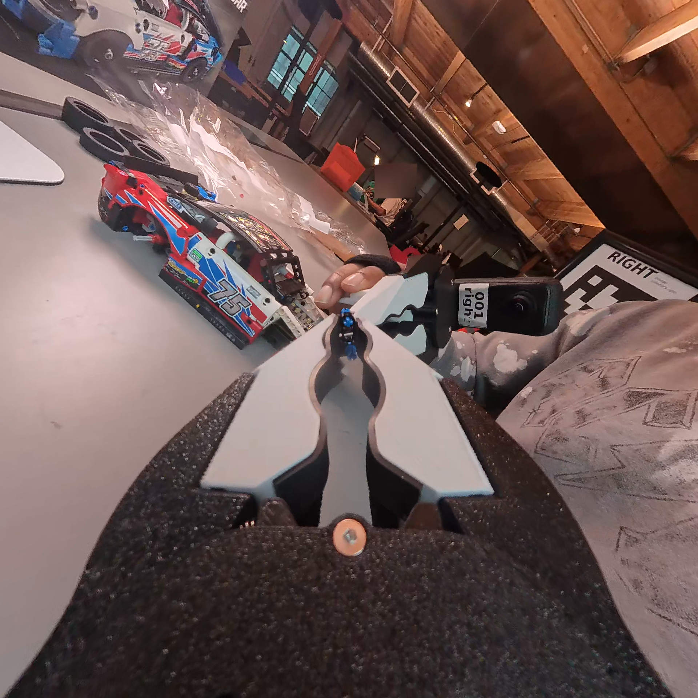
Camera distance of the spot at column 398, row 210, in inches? I'd say 148.5 in.
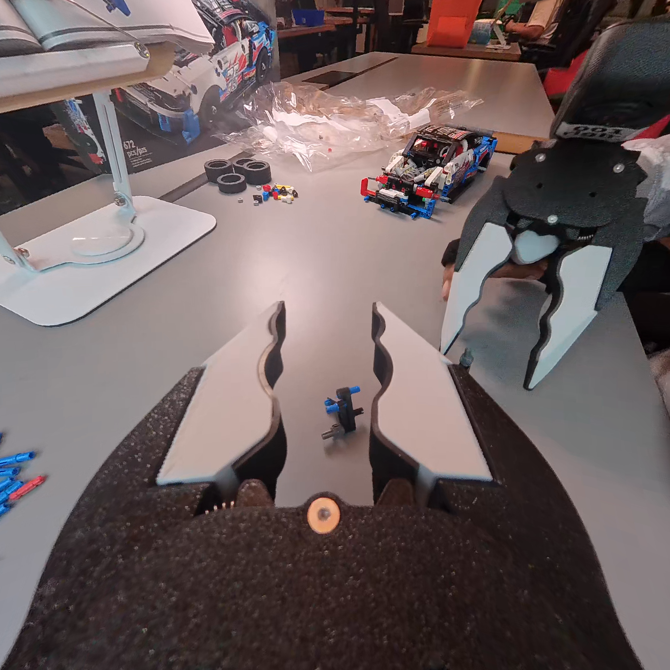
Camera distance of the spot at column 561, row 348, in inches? I'd say 7.4 in.
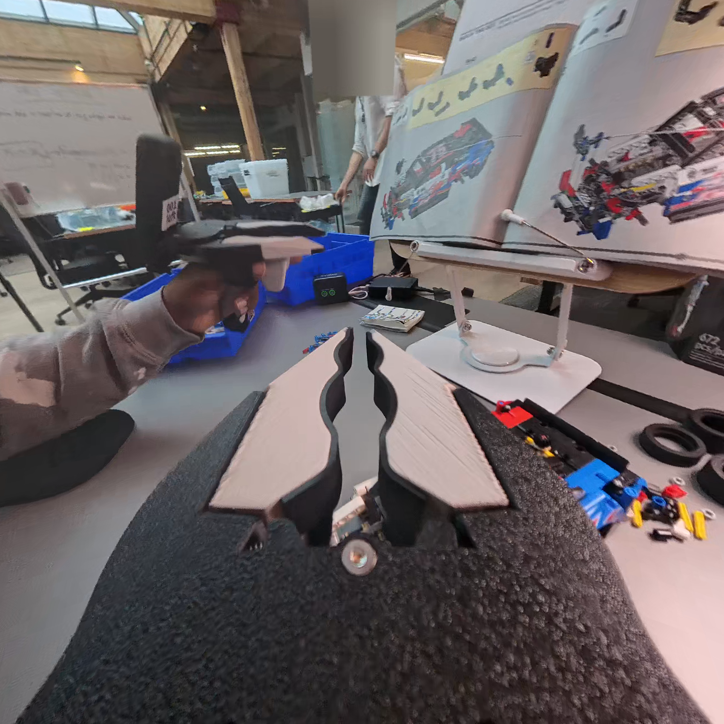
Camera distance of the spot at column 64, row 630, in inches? I'd say 8.5 in.
